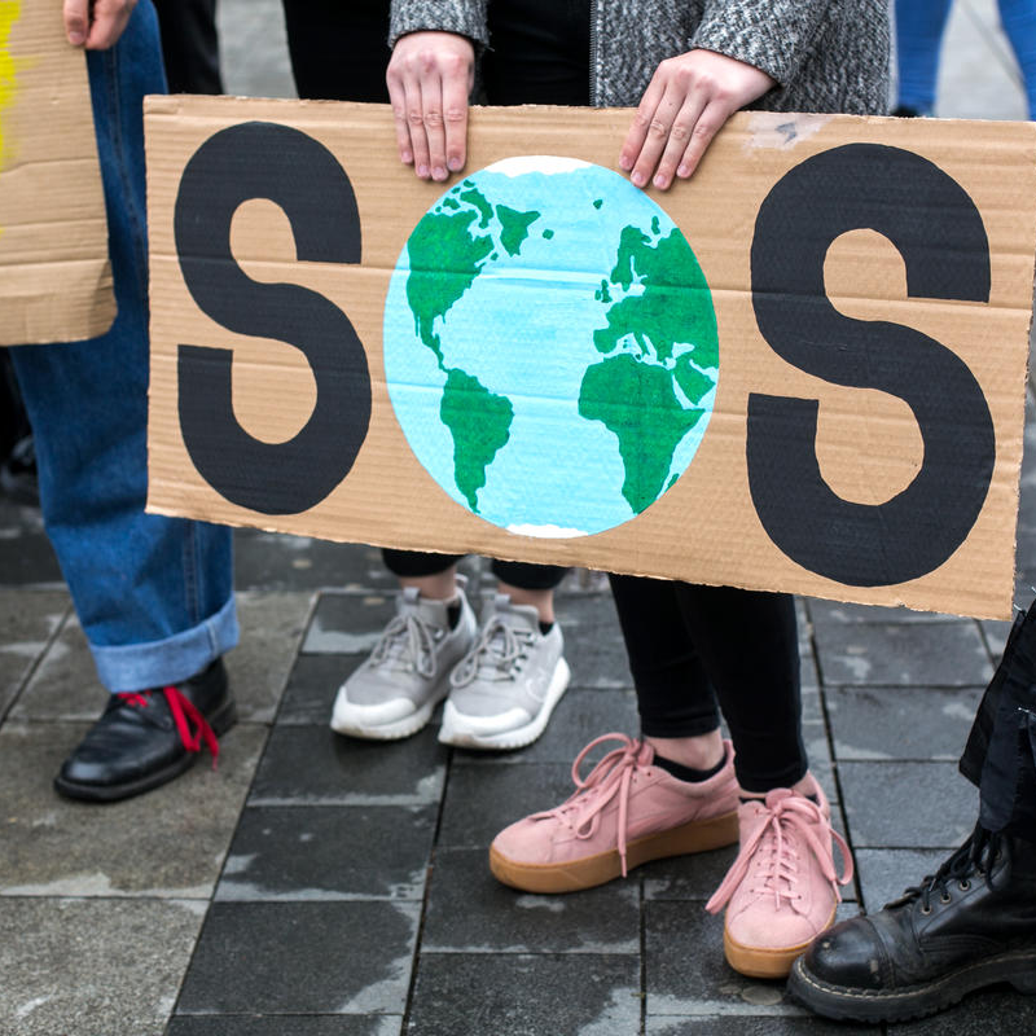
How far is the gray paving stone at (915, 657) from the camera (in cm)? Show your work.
Endpoints: (819, 653), (987, 653)
True size ≈ 31.1 cm
Apparent size = 987 - 819 = 168 px
Focal length ≈ 1520 px
Distance from the camera = focal length · true size / apparent size = 1520 · 31.1 / 168 = 281.4 cm
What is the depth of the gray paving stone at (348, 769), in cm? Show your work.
Endpoints: (259, 764), (446, 764)
True size ≈ 31.1 cm
Apparent size = 446 - 259 = 187 px
Distance from the camera = focal length · true size / apparent size = 1520 · 31.1 / 187 = 252.8 cm
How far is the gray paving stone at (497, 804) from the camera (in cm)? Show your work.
Endpoints: (446, 794), (570, 794)
True size ≈ 20.0 cm
Apparent size = 570 - 446 = 124 px
Distance from the camera = focal length · true size / apparent size = 1520 · 20.0 / 124 = 245.2 cm
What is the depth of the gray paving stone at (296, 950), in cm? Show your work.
Endpoints: (192, 958), (410, 956)
True size ≈ 29.8 cm
Apparent size = √((410 - 192)² + (958 - 956)²) = 218 px
Distance from the camera = focal length · true size / apparent size = 1520 · 29.8 / 218 = 207.8 cm
